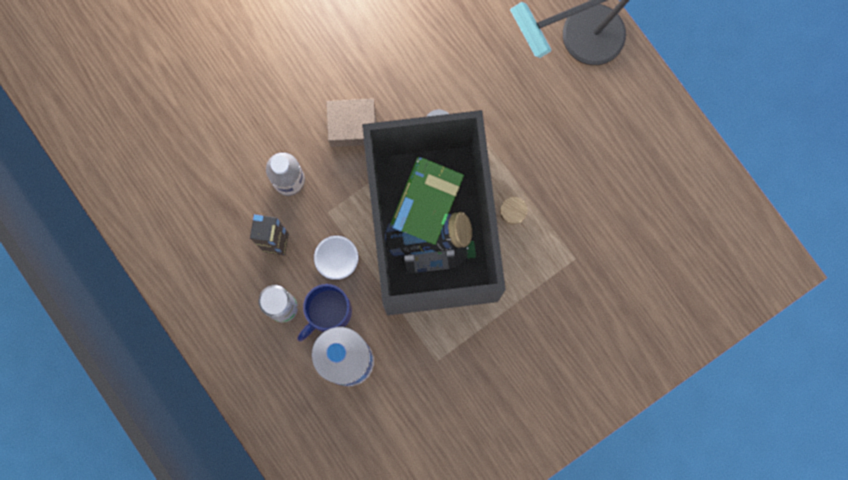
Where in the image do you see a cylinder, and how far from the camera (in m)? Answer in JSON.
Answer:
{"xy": [513, 210], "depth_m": 2.179}

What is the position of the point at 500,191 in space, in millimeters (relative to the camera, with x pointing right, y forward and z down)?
(139, 2206, -88)

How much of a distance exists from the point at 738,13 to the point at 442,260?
4.881 ft

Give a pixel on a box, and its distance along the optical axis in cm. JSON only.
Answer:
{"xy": [269, 234], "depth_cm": 201.4}

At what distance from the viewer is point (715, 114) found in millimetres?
3176

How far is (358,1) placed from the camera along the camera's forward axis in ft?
7.409

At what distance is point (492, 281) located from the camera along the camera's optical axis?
208.5 cm

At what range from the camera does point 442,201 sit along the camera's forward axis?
77.80 inches

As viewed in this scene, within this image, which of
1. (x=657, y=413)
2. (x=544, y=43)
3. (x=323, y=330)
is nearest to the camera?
(x=544, y=43)

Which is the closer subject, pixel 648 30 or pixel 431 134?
pixel 431 134

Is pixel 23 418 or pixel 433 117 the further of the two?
pixel 23 418

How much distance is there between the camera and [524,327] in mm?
2171

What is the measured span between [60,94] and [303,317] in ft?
2.004

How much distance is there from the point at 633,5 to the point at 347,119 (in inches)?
51.95

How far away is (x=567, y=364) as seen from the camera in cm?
216.2

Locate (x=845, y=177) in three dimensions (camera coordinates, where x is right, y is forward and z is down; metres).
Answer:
(1.092, 3.151, -0.162)

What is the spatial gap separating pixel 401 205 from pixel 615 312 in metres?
0.464

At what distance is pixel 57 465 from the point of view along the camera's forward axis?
120.14 inches

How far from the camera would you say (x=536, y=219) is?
86.57 inches
